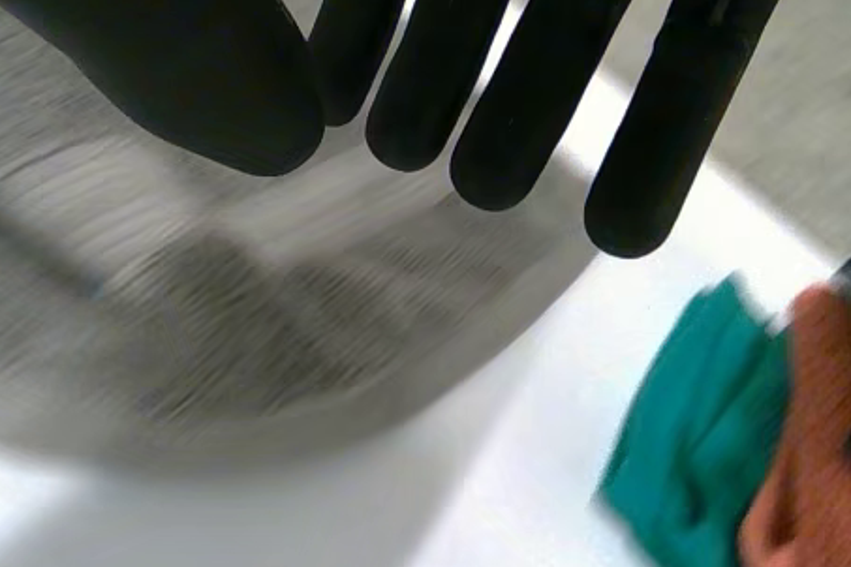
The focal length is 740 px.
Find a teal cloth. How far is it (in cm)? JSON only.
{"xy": [690, 462], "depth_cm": 25.5}
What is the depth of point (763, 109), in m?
0.553
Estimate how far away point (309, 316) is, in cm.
23.5
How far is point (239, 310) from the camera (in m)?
0.221
